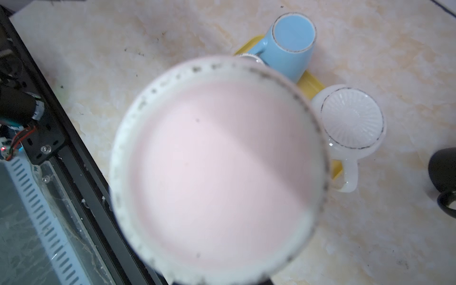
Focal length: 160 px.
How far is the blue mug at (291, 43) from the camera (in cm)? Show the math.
Actual span ≈ 6.4 cm
Edge pixels: (269, 29), (311, 56)
Apparent span = √((311 - 269)² + (56 - 29)²) = 50 px
Distance = focal length × actual span / apparent span = 160 × 6.4 / 50 = 20.5 cm
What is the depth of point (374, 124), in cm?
19.2
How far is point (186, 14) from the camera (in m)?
0.349
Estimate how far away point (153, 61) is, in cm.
33.0
